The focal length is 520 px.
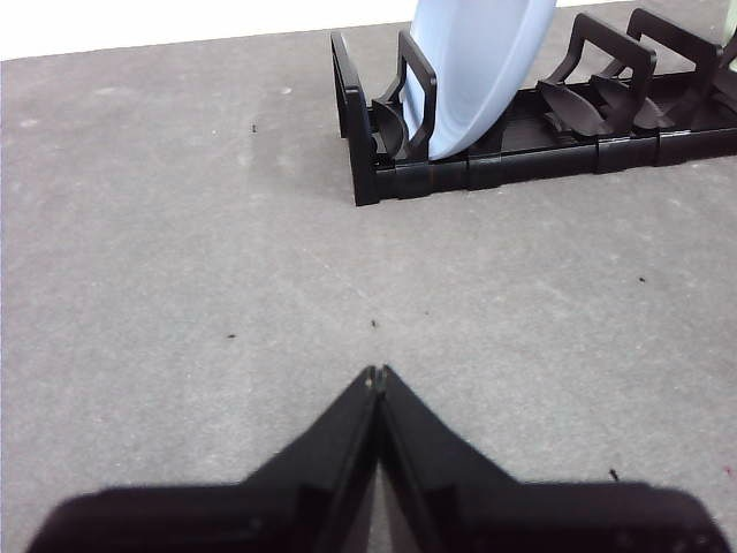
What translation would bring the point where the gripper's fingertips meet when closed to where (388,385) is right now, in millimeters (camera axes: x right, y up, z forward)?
(2, 5, -6)

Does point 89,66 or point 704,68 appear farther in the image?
point 89,66

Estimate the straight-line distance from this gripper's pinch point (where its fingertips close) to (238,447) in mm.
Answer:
119

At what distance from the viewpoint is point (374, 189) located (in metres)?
0.348

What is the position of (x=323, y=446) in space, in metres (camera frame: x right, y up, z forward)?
(-0.009, -0.029, 0.089)

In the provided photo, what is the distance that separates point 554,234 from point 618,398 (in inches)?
4.69

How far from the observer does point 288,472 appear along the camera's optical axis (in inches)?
3.20

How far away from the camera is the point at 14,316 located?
0.941 feet

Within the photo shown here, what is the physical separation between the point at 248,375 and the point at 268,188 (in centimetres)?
17.1

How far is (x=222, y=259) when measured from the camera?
0.316 meters

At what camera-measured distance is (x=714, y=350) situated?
24.3 centimetres

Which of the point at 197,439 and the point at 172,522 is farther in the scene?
the point at 197,439

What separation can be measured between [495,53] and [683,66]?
0.297 m

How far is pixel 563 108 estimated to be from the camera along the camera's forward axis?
0.399 m

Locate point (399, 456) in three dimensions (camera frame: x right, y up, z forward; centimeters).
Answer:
(0.4, -3.1, 8.9)

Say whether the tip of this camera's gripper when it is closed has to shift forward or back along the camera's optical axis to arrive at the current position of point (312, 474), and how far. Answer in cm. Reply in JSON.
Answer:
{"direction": "back", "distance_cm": 4.2}

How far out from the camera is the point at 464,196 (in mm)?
355

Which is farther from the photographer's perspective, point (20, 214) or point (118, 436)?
point (20, 214)

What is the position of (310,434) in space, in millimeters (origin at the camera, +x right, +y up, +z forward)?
(-12, -28, 94)

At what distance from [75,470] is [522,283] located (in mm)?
227

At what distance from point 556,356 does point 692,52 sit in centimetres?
25.0

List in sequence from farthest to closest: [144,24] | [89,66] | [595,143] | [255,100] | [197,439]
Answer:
[144,24] > [89,66] > [255,100] > [595,143] > [197,439]

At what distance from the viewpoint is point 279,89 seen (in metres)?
0.521

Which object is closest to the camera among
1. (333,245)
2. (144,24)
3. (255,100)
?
(333,245)

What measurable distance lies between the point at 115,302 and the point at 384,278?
15.0 cm

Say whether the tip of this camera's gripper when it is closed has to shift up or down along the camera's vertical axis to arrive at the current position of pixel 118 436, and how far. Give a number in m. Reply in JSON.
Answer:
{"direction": "down", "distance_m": 0.039}

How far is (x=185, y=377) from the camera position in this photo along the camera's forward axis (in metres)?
0.248
